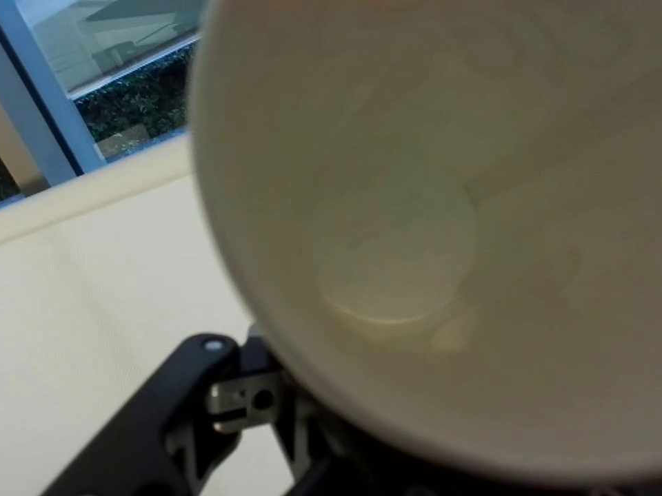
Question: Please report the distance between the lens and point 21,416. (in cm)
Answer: approx. 75.7 centimetres

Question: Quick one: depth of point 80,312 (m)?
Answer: approx. 0.648 metres

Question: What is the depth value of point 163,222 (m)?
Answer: approx. 0.570 metres

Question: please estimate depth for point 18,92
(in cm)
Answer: approx. 58.9 centimetres

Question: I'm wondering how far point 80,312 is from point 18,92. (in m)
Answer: approx. 0.284 metres

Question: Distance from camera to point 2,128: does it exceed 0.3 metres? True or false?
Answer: true

